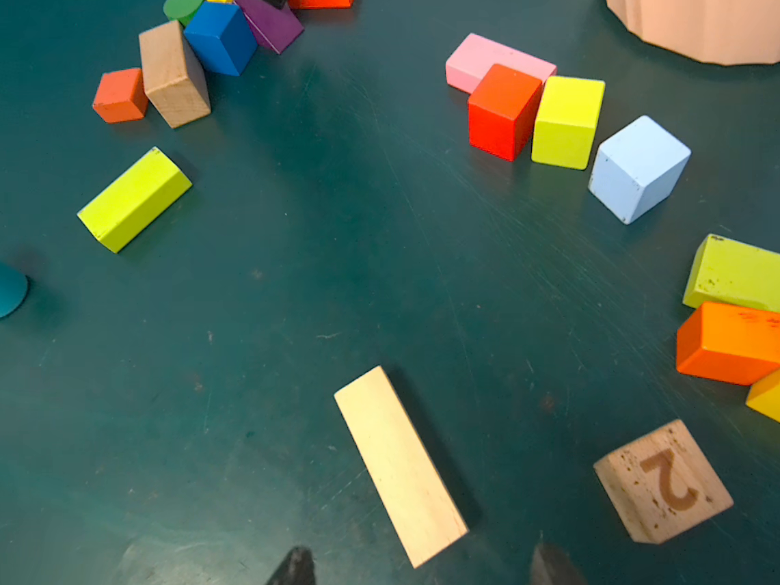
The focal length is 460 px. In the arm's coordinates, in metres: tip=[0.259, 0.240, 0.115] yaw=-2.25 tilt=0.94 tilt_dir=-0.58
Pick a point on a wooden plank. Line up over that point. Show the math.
Wooden plank: at (415, 497)
Where the gripper would land: (451, 571)
Offset right in the picture ≈ -0.014 m
Offset up in the picture ≈ 0.025 m
Picture right, in the arm's axes = (cos(yaw), sin(yaw)) = (cos(-2.25), sin(-2.25)) = (-0.628, -0.778)
Picture up, in the arm's axes = (-sin(yaw), cos(yaw)) = (0.778, -0.628)
Move = offset right · picture right + offset up · picture up = -0.014 · (-0.628, -0.778) + 0.025 · (0.778, -0.628) = (0.028, -0.005) m
Goal = tip + move = (0.259, 0.240) + (0.028, -0.005) = (0.287, 0.235) m
Length of the move = √(0.028² + (-0.005)²) = 0.028 m
Lined up before the move (within 0.02 m)? 0.028 ≥ 0.02, so no
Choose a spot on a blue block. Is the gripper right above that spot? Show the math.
Blue block: at (642, 158)
Where the gripper would land: (451, 571)
Offset right in the picture ≈ 0.098 m
Offset up in the picture ≈ 0.164 m
Picture right, in the arm's axes = (cos(yaw), sin(yaw)) = (cos(-2.25), sin(-2.25)) = (-0.628, -0.778)
Picture up, in the arm's axes = (-sin(yaw), cos(yaw)) = (0.778, -0.628)
Move = offset right · picture right + offset up · picture up = 0.098 · (-0.628, -0.778) + 0.164 · (0.778, -0.628) = (0.066, -0.179) m
Goal = tip + move = (0.259, 0.240) + (0.066, -0.179) = (0.325, 0.061) m
Length of the move = √(0.066² + (-0.179)²) = 0.191 m
Lined up (within 0.02 m)? 0.191 ≥ 0.02, so no
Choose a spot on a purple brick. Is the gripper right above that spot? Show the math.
Purple brick: at (273, 24)
Where the gripper would land: (451, 571)
Offset right in the picture ≈ -0.115 m
Offset up in the picture ≈ 0.319 m
Picture right, in the arm's axes = (cos(yaw), sin(yaw)) = (cos(-2.25), sin(-2.25)) = (-0.628, -0.778)
Picture up, in the arm's axes = (-sin(yaw), cos(yaw)) = (0.778, -0.628)
Move = offset right · picture right + offset up · picture up = -0.115 · (-0.628, -0.778) + 0.319 · (0.778, -0.628) = (0.320, -0.111) m
Goal = tip + move = (0.259, 0.240) + (0.320, -0.111) = (0.579, 0.129) m
Length of the move = √(0.320² + (-0.111)²) = 0.339 m
Lined up (within 0.02 m)? 0.339 ≥ 0.02, so no
